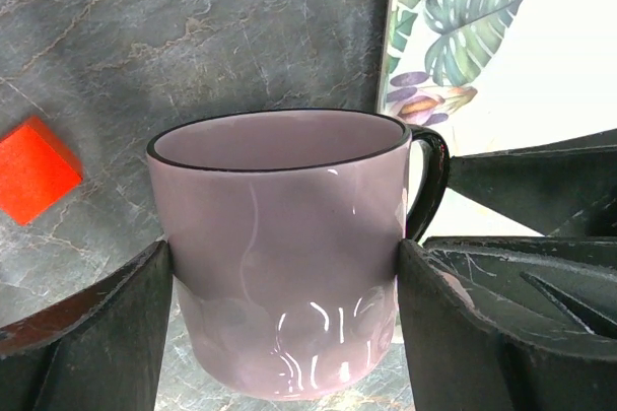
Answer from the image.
Prompt: A point further along the ray from the orange cube at 25,170 past the lilac mug lies on which side of the lilac mug, right or left?
Response: right

Prompt: On a mirror-reversed display of this view, which side of the lilac mug would the orange cube at 25,170 show up on, right or left?
Response: right

